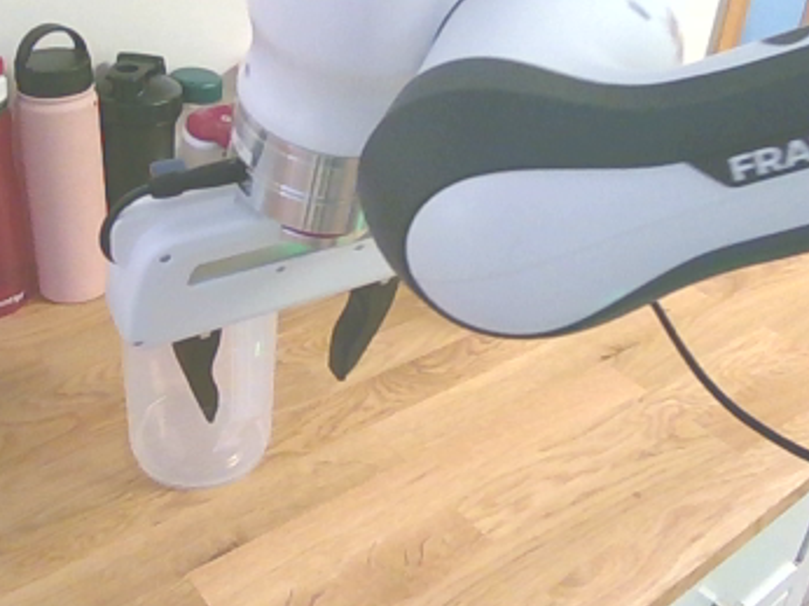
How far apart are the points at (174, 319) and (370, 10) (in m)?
0.191
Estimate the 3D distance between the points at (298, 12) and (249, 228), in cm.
11.8
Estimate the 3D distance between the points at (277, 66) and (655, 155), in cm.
16.6
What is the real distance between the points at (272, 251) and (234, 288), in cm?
2.6
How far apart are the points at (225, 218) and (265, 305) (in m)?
0.072
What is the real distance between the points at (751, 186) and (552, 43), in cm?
7.6
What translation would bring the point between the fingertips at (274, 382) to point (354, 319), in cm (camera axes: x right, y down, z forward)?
4.8, -4.2, -2.5
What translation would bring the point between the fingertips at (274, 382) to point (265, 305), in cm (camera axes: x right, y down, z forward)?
0.1, -5.9, -8.9
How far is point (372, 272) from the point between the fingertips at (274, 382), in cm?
11.4
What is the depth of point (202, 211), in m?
0.416
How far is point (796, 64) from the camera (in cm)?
24.3
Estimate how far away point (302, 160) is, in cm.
38.6
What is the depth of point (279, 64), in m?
0.366
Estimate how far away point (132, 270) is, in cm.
41.2
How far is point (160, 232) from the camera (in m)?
0.405
